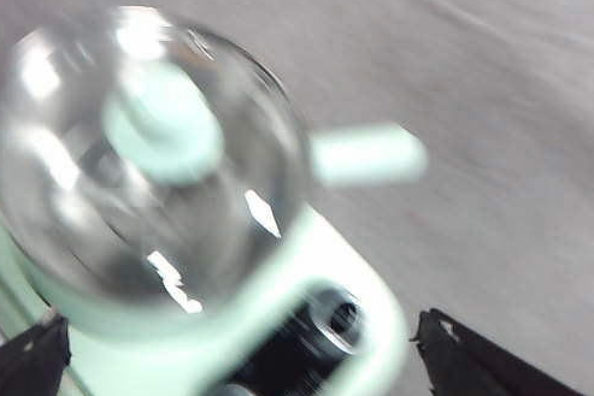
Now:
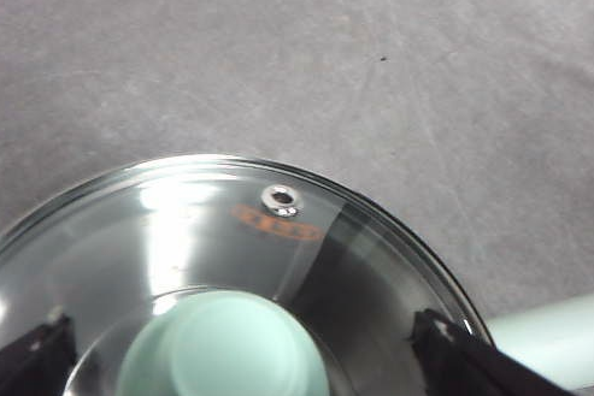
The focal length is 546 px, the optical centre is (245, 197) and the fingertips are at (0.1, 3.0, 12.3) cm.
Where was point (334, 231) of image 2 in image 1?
[230, 70]
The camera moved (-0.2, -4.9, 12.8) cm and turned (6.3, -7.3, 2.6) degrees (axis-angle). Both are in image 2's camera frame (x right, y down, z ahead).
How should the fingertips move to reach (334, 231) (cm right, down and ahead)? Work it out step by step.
In image 1: (230, 70)
Lens distortion: small
With the camera's turn undone = (230, 70) rotated by (-6.3, 7.3, -2.6) degrees = (295, 131)
Parallax in y = 131 − 231 = -100 px
Pixels from centre = 131 − 197 = -66 px
Depth = (focal length × move down − pixels from centre × move ahead) ÷ parallax = (546 × (-4.9) − (-66) × 12.8) ÷ (-100) = (-2675.4 − (-844.8)) ÷ (-100) = -1830.6 ÷ (-100) = 18.3 cm
Right of the camera = (x − centre x) × depth ÷ focal length = (334 − 245) × 18.3 ÷ 546 = 3.0 cm
Down from the camera = (y − centre y) × depth ÷ focal length = (231 − 197) × 18.3 ÷ 546 = 1.1 cm
From the fingertips = (right, down, depth) − fingertips = (3.0, 1.1, 18.3) − (0.1, 3.0, 12.3) = (2.9, -1.9, 6.0) cm
Between the fingers? no
